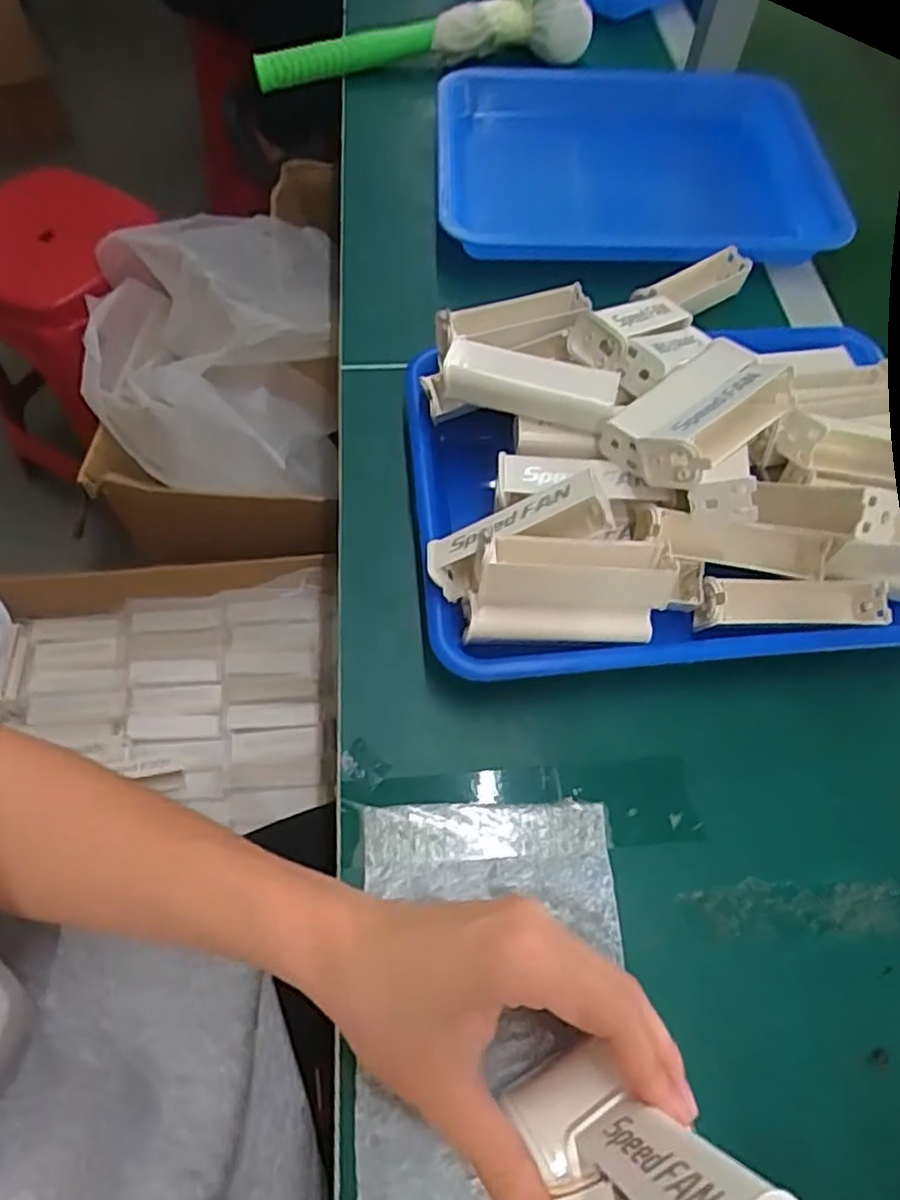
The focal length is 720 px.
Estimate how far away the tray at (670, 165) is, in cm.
64.8
